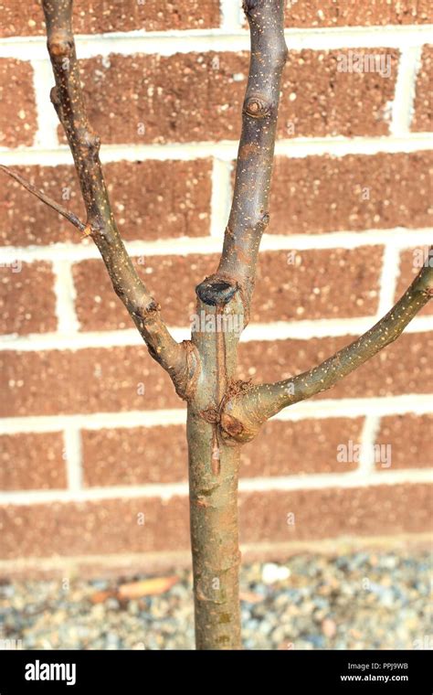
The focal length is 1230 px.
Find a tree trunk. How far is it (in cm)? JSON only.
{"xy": [215, 473], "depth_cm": 69.8}
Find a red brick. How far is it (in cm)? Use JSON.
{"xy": [220, 98], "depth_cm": 82.3}
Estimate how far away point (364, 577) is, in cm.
101.5
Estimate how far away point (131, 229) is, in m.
0.86
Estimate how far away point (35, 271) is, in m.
0.88
